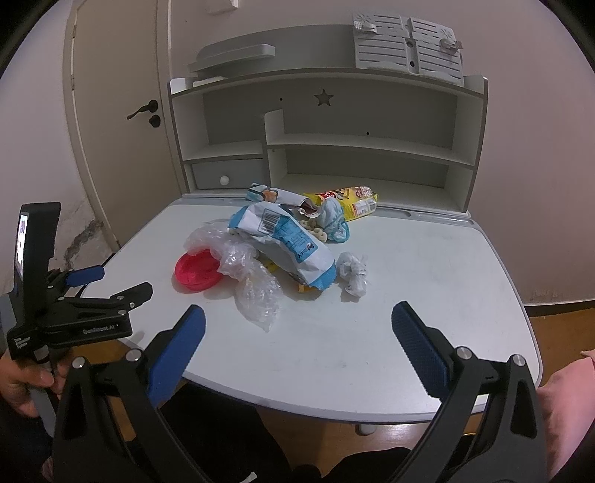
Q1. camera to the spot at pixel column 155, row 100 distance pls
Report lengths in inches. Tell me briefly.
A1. Estimated at 23.6 inches.

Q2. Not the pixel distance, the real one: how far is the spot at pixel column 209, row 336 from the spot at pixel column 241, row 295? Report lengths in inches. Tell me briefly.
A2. Close to 2.8 inches.

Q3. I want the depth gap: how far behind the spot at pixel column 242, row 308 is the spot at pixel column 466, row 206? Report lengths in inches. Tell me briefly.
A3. Depth difference is 6.3 inches.

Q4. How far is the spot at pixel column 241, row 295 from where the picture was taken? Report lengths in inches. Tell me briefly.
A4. Around 11.5 inches.

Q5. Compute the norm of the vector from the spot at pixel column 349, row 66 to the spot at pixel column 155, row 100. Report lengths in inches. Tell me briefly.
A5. That's roughly 27.1 inches.

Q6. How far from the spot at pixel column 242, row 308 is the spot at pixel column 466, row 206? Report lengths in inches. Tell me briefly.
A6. 21.4 inches

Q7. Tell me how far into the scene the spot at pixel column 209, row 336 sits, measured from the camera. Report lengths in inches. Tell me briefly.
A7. Somewhere near 9.9 inches.

